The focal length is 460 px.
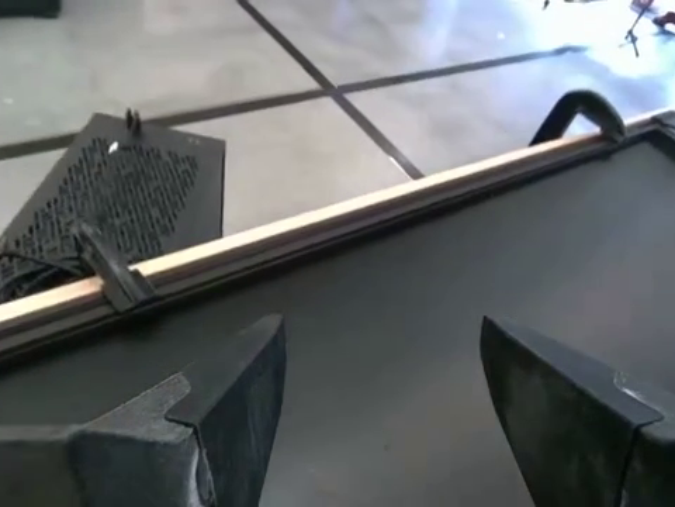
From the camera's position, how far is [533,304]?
40.3 centimetres

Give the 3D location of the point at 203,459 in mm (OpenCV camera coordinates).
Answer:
(-18, 28, 60)

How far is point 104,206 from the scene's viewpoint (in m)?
0.693

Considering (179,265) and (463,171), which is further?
(463,171)

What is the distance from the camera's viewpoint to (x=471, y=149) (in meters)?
2.146

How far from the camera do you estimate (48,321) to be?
0.284 meters

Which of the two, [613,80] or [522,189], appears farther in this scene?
[613,80]

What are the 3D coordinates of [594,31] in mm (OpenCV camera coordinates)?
(2120, -1831, 3723)

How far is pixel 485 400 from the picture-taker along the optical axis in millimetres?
328

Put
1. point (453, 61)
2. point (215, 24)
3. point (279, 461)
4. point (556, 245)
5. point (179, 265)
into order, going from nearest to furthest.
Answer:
point (279, 461) → point (179, 265) → point (556, 245) → point (215, 24) → point (453, 61)

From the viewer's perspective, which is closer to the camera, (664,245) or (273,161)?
(664,245)

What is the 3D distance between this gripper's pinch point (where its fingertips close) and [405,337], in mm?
248

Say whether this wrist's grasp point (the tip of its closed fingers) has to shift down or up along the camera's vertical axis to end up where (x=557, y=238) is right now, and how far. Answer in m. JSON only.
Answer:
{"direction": "up", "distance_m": 0.036}

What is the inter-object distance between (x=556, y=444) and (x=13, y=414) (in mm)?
289

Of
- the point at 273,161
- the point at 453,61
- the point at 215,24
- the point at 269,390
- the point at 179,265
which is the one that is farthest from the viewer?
the point at 453,61

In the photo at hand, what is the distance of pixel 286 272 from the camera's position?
1.202ft

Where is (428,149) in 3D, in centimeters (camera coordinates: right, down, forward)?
(41.1, -46.9, 206.7)

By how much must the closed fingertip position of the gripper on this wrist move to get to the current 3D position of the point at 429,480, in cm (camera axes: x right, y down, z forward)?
(4.6, 12.2, 17.2)

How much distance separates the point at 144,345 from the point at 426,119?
7.080 feet

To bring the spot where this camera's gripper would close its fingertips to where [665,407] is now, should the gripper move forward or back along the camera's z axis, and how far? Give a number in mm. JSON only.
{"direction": "back", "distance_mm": 47}

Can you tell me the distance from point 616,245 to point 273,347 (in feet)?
1.660

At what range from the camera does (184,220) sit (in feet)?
2.356

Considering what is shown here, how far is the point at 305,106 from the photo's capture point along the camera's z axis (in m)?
2.111

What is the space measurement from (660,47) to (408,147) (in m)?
3.258

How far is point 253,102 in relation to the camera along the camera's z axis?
2060 millimetres

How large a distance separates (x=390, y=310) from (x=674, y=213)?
43.2 centimetres

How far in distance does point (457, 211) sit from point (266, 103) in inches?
70.51
